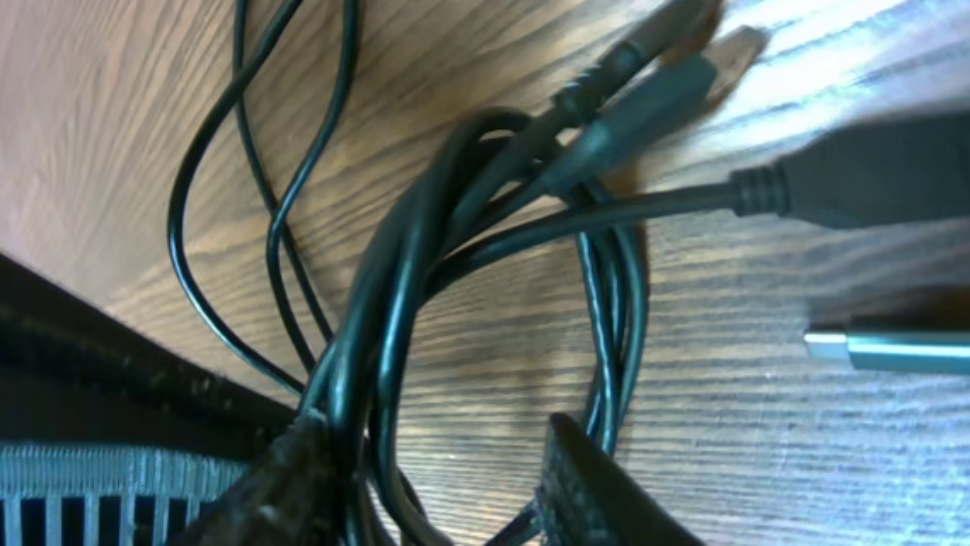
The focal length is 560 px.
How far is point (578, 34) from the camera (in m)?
0.131
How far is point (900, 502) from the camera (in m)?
0.110
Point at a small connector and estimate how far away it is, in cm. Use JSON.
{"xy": [900, 171], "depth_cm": 9.3}
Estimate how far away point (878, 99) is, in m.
0.098
